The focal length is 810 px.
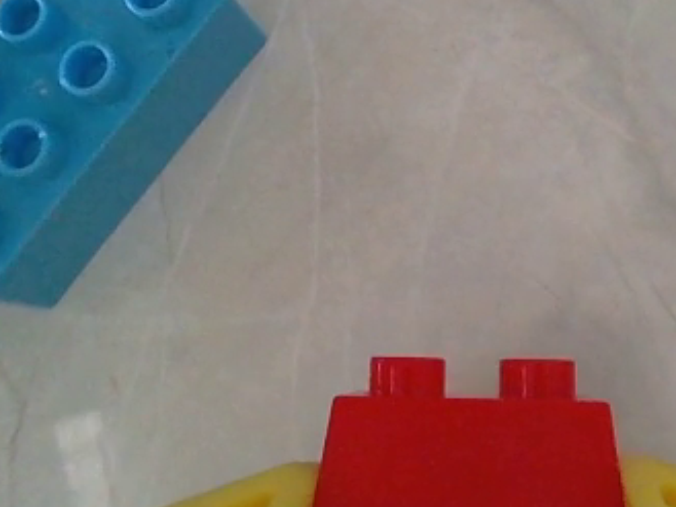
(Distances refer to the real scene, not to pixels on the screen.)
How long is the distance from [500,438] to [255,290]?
0.211 feet

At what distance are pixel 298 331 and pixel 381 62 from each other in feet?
0.164

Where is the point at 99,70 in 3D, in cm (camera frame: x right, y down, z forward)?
(-3.8, -3.0, 13.7)

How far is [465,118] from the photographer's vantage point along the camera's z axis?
0.139m

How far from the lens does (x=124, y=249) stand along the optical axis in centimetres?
15.2

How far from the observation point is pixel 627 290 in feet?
0.418

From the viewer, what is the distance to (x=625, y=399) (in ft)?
0.410

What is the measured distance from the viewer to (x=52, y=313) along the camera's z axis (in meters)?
0.154

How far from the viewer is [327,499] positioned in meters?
0.084

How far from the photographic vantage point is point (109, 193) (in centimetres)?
14.4

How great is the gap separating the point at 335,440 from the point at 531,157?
6.5 cm

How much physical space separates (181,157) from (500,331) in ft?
0.216

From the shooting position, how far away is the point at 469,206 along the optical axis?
137mm

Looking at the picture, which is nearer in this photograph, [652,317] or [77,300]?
[652,317]

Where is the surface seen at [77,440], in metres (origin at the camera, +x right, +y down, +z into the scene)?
(-0.044, 0.032, 0.148)

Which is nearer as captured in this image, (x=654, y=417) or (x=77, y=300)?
(x=654, y=417)
